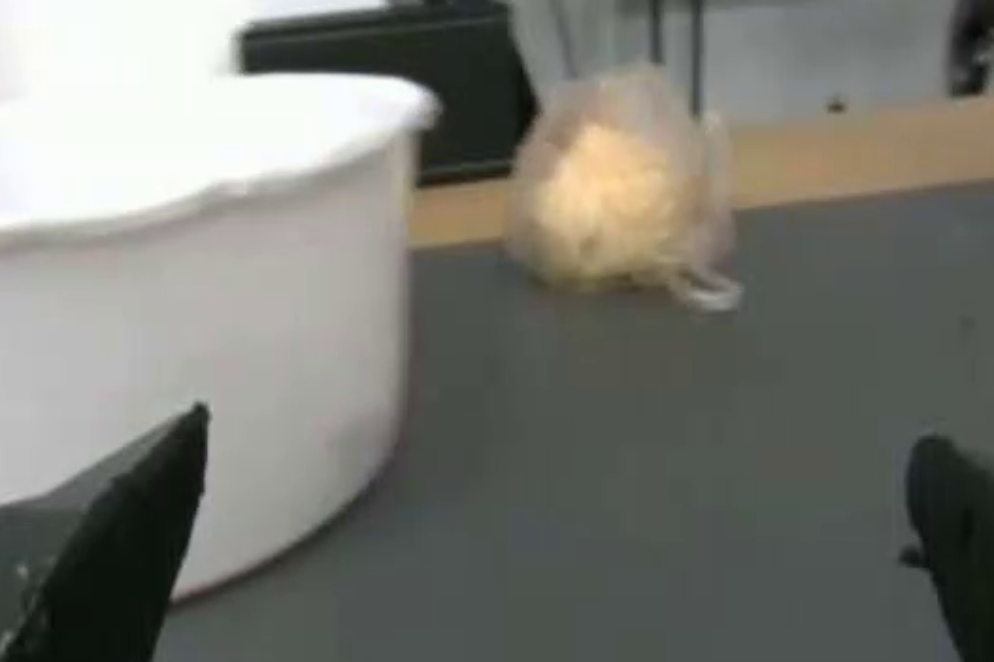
The photo places the knotted beige plastic-wrapped ball at a depth of 0.45 metres.
A gripper closing on the knotted beige plastic-wrapped ball needs an opening of about 0.11 metres.
